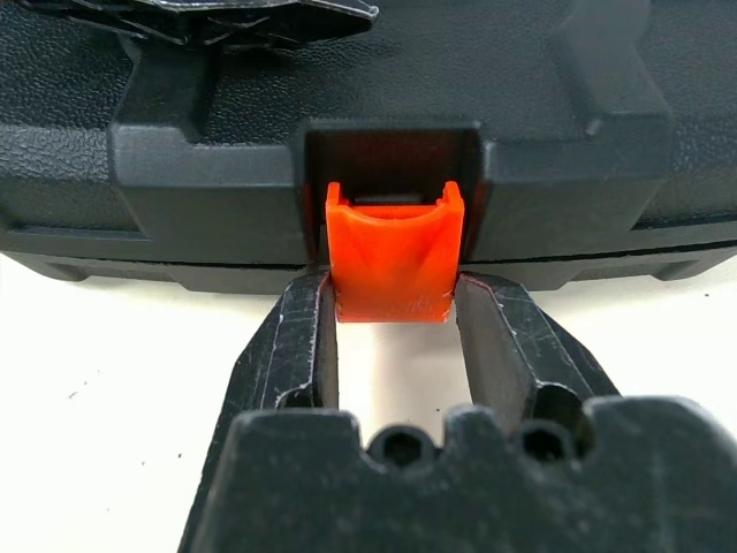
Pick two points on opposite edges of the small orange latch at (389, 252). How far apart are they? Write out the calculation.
Actual size ≈ 2.8 cm
Endpoints: (329, 252), (458, 252)
Size in pixels = 458 − 329 = 129 px
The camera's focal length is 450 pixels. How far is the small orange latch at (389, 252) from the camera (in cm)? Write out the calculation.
Distance from the camera = focal length × actual size ÷ size in pixels = 450 × 2.8 ÷ 129 = 9.8 cm
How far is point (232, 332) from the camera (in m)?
0.14
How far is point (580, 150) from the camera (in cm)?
8.8
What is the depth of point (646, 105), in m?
0.09
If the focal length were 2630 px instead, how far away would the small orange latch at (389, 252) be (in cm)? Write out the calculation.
Distance from the camera = focal length × actual size ÷ size in pixels = 2630 × 2.8 ÷ 129 = 57.1 cm
